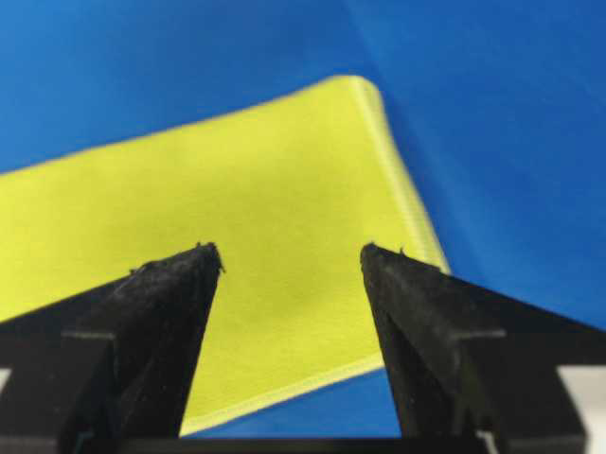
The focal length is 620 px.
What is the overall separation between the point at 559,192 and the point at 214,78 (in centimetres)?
19.5

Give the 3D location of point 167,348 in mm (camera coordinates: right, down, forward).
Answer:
(-26, 22, 119)

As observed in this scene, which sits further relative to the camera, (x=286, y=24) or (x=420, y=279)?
(x=286, y=24)

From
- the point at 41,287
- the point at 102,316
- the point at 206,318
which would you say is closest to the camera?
the point at 102,316

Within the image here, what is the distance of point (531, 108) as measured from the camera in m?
0.340

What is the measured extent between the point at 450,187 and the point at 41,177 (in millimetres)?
209

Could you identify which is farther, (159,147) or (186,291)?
(159,147)

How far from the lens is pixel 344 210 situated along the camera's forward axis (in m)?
0.312

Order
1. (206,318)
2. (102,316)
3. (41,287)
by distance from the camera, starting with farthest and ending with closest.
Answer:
(41,287) → (206,318) → (102,316)

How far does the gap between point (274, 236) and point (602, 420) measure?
0.236m

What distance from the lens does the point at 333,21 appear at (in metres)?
0.352

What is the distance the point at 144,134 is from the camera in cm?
32.6

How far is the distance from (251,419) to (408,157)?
15.6cm

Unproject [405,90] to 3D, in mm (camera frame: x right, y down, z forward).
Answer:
(59, -81, 341)

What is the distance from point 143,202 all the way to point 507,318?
23.7cm

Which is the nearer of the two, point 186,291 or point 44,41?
point 186,291

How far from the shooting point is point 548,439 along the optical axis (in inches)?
3.07

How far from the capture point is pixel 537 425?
7.8 cm

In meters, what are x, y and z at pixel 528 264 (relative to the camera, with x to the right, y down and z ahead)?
(0.116, 0.014, 0.312)

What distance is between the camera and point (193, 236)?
0.302m

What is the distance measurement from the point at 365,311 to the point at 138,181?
130 millimetres

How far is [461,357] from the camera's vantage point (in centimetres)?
8.9

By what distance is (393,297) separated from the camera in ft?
0.417
